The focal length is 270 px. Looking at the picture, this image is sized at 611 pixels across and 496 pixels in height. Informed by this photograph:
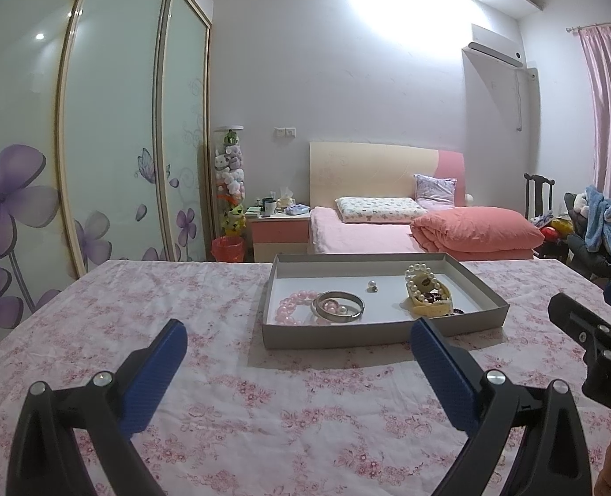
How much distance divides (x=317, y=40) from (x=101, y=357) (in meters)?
2.544

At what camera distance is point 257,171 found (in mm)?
2223

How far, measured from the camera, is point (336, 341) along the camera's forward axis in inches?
11.05

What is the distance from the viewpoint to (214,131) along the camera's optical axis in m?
2.056

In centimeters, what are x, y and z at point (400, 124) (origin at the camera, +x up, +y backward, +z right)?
(108.5, -211.2, 84.4)

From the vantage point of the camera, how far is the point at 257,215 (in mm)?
2013

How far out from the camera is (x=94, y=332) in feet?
0.900

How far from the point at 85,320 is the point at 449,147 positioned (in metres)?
2.734

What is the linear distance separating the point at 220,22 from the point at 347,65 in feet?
4.080

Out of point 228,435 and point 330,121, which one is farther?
point 330,121

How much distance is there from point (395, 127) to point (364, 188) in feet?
2.076

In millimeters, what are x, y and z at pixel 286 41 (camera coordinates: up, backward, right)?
(1786, -1846, -150)

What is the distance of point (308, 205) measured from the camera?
2.313 m

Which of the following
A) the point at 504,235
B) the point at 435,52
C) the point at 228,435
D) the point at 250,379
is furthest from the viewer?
the point at 435,52

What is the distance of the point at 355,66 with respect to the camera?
6.361ft

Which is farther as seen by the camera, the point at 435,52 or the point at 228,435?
the point at 435,52

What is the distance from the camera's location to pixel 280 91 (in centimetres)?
200.6

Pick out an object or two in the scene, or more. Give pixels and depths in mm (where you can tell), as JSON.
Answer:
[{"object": "shallow grey tray", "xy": [383, 337], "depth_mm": 281}, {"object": "pink bead bracelet", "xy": [291, 309]}, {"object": "pink floral cloth", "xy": [256, 400], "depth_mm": 216}, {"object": "yellow watch", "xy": [429, 303], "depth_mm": 326}, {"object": "white pearl bracelet", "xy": [422, 272]}, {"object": "silver bangle", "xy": [337, 307]}]
